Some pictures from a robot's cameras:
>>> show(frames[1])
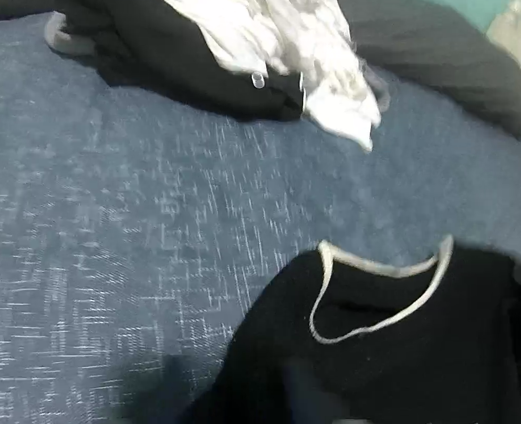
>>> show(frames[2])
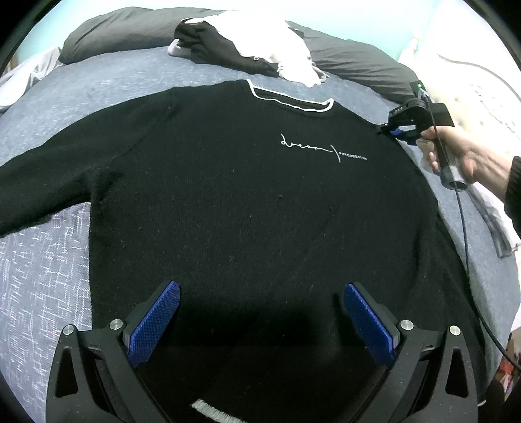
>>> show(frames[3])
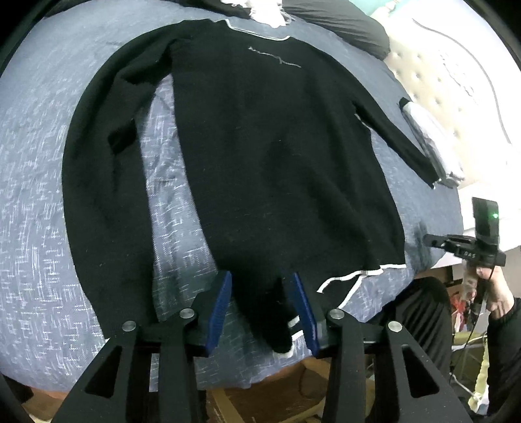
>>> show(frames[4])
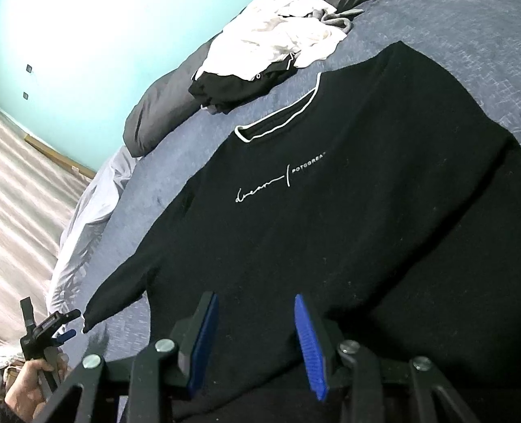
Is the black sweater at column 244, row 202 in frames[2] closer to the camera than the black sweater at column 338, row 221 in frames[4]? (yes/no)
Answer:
yes
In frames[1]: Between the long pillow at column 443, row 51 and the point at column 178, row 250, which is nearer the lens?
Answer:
the point at column 178, row 250
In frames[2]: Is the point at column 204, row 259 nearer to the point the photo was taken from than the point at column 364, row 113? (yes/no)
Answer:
yes
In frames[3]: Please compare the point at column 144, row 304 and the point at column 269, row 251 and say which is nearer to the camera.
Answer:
the point at column 144, row 304
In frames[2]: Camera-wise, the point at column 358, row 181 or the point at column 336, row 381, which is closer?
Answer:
the point at column 336, row 381
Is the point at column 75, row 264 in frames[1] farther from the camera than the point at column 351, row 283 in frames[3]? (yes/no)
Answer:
no
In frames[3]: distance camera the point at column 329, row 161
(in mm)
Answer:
~281 mm
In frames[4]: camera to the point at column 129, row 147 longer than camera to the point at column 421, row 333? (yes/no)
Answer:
yes
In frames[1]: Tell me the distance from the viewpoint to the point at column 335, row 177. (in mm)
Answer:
~304 mm
